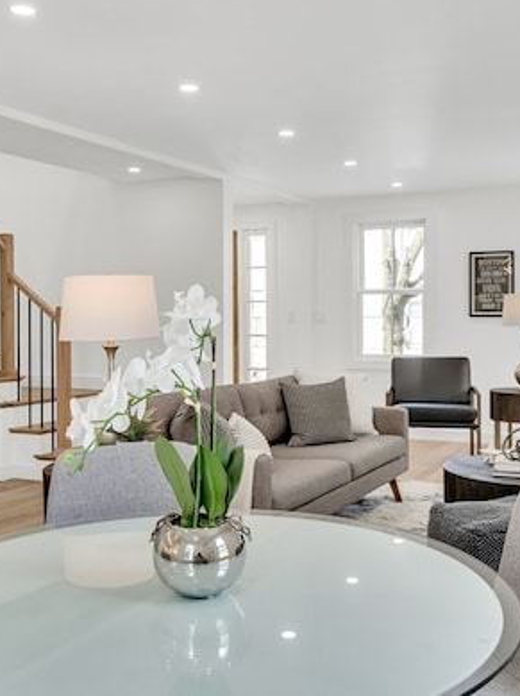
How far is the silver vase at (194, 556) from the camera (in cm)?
146.8
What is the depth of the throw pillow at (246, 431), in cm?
402.7
